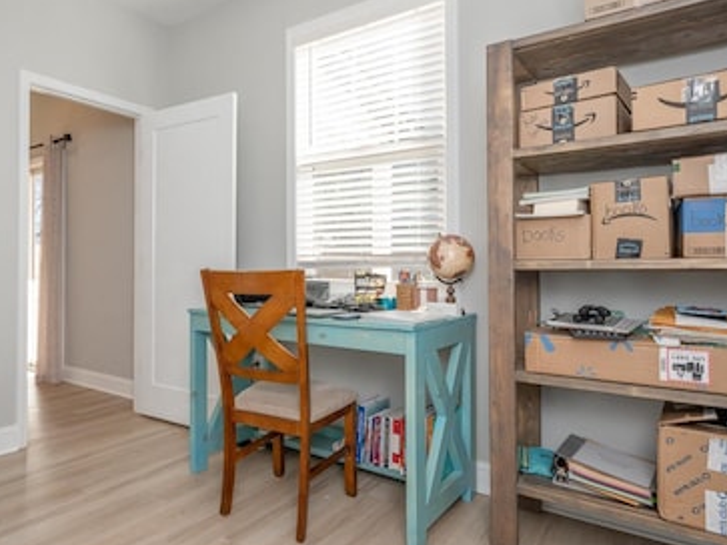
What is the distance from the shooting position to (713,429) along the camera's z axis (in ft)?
5.67

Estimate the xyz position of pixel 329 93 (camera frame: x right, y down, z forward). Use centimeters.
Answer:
(-21, -99, 284)

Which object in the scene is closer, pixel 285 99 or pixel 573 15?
pixel 573 15

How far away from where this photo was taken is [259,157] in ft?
9.94

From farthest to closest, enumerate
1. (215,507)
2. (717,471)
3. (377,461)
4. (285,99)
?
(285,99)
(377,461)
(215,507)
(717,471)

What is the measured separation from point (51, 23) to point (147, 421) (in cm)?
247

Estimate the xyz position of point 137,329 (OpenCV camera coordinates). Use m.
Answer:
(-1.49, 0.37, 3.17)

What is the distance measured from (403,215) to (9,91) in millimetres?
2210

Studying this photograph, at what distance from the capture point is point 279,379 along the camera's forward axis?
6.30 feet

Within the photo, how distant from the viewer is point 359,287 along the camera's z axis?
2437mm

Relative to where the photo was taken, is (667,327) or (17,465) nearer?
(667,327)

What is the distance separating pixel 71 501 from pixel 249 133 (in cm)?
216

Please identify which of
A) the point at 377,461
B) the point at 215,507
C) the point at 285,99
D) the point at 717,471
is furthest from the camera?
the point at 285,99

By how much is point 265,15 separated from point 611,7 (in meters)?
1.94

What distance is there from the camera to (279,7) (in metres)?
2.94

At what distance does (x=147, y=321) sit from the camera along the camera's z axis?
3.14 meters

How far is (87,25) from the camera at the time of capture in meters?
2.87

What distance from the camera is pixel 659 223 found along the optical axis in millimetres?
1785

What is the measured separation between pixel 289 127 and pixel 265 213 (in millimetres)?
520

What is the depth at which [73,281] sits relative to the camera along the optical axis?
3.97 metres

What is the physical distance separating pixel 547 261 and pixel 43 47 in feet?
9.26

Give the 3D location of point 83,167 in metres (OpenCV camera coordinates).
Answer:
(-2.30, -0.87, 3.86)

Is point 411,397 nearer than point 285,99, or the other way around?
point 411,397
